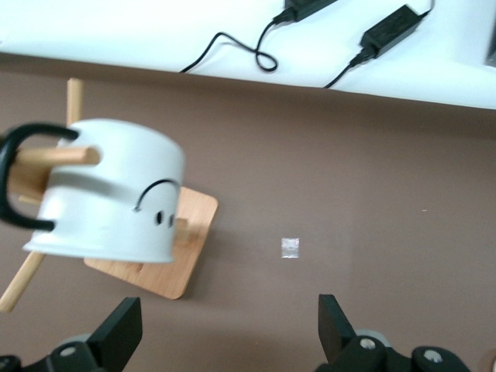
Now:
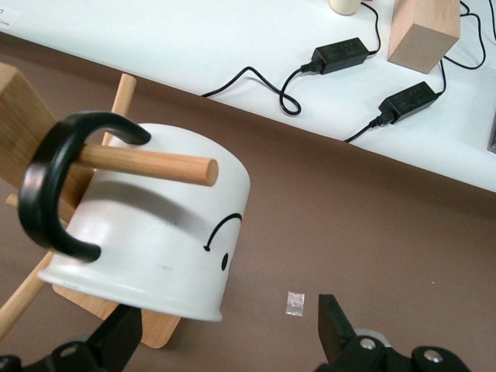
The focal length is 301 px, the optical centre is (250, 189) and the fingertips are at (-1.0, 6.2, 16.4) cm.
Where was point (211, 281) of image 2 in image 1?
[146, 233]
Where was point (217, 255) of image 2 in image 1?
[148, 213]
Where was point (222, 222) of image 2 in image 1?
[148, 188]
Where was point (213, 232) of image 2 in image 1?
[141, 197]
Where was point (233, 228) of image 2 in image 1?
[164, 191]
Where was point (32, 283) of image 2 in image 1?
[34, 255]
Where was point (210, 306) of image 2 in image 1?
[154, 251]
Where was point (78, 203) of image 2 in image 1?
[43, 191]
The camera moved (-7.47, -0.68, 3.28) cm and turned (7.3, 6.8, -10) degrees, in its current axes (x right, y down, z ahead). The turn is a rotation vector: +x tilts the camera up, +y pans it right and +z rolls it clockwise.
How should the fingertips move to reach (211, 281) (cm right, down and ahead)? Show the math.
Same point in image 1: (146, 233)
Lens distortion: small
With the camera's turn undone = (146, 233) rotated by (-7.3, -6.8, 10) degrees = (91, 253)
Parallax in x = 91 - 211 = -120 px
Pixels from centre = 91 - 250 = -159 px
Depth = (focal length * move right - pixels from centre * move ahead) / parallax = (301 * (-7.47) - (-159) * 3.28) / (-120) = (-2248.47 - (-521.52)) / (-120) = -1726.95 / (-120) = 14.4 cm
Right of the camera = (x - centre x) * depth / focal length = (211 - 250) * 14.4 / 301 = -1.9 cm
Down from the camera = (y - centre y) * depth / focal length = (281 - 189) * 14.4 / 301 = 4.4 cm
Offset = (right, down, depth) - fingertips = (-1.9, 4.4, 14.4) - (-1.0, 6.2, 16.4) = (-0.9, -1.8, -2.0) cm
Between the fingers? no
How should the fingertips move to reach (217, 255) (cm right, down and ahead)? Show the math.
Same point in image 1: (148, 213)
Lens distortion: small
With the camera's turn undone = (148, 213) rotated by (-7.3, -6.8, 10) degrees = (98, 232)
Parallax in x = 98 - 217 = -119 px
Pixels from centre = 98 - 250 = -152 px
Depth = (focal length * move right - pixels from centre * move ahead) / parallax = (301 * (-7.47) - (-152) * 3.28) / (-119) = (-2248.47 - (-498.56)) / (-119) = -1749.91 / (-119) = 14.7 cm
Right of the camera = (x - centre x) * depth / focal length = (217 - 250) * 14.7 / 301 = -1.6 cm
Down from the camera = (y - centre y) * depth / focal length = (255 - 189) * 14.7 / 301 = 3.2 cm
Offset = (right, down, depth) - fingertips = (-1.6, 3.2, 14.7) - (-1.0, 6.2, 16.4) = (-0.6, -3.0, -1.7) cm
Between the fingers? no
